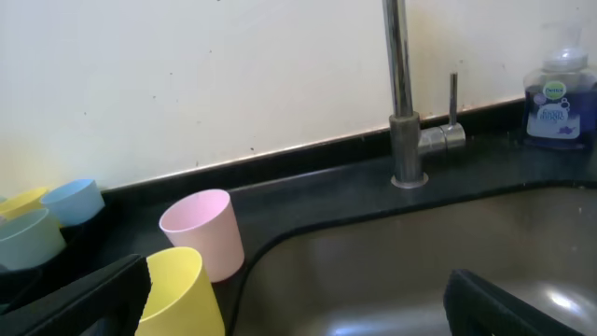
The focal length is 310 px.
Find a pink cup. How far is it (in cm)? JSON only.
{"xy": [201, 229], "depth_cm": 31.3}
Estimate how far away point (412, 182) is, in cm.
42.6
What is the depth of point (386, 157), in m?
0.51
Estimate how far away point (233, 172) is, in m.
0.53
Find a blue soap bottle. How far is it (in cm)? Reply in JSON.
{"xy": [560, 103], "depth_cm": 42.2}
